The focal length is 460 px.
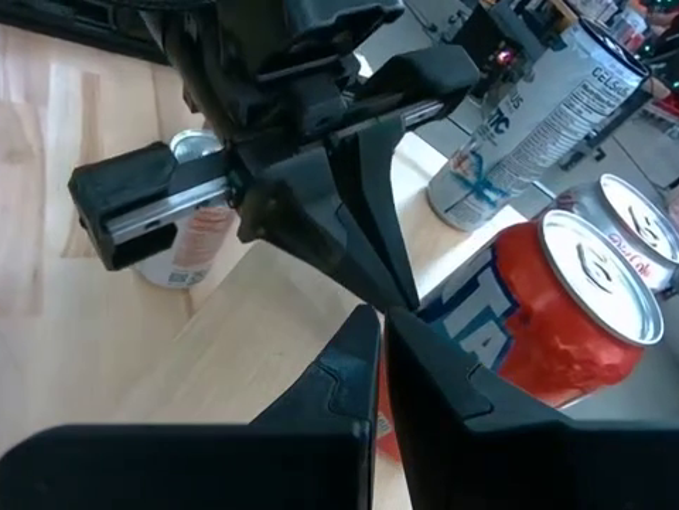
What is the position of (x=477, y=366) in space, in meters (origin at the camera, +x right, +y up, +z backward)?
(0.023, -0.018, -0.075)

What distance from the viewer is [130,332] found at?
339mm

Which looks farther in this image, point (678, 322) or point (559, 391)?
point (678, 322)

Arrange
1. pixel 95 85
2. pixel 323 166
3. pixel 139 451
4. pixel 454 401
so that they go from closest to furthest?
1. pixel 139 451
2. pixel 454 401
3. pixel 323 166
4. pixel 95 85

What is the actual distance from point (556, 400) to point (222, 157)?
0.153 metres

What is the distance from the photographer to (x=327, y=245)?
7.27 inches

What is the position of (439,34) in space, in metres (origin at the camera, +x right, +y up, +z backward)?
(0.855, 1.885, -3.891)

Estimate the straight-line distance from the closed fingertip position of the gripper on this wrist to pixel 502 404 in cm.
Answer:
4.8

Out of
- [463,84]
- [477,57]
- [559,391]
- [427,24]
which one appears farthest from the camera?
[427,24]

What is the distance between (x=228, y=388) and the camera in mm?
196

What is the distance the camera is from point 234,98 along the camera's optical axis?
0.176 meters

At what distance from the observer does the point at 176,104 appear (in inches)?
20.17

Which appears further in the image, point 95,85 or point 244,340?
point 95,85

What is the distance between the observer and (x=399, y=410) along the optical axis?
9.0 centimetres

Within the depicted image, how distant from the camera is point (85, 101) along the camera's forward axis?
0.450 metres

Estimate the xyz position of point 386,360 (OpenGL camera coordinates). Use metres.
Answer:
(0.010, -0.022, -0.098)

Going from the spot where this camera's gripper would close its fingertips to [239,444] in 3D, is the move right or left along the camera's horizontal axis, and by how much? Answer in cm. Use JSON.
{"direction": "left", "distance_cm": 2.0}

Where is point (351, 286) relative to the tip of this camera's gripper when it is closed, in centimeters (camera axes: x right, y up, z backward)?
(-0.7, 0.4, -8.4)

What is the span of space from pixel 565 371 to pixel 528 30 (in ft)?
12.789

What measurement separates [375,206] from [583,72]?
173 millimetres

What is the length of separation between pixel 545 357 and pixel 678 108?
5.564 metres

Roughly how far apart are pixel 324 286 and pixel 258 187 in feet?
0.324

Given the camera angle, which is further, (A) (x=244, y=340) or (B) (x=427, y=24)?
(B) (x=427, y=24)

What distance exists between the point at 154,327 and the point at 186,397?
0.182 metres

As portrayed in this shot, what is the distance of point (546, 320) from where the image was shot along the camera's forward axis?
0.475 feet

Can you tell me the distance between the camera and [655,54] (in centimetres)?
311.1

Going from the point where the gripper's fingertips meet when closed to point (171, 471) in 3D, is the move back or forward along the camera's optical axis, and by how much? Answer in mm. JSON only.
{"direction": "back", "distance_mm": 72}
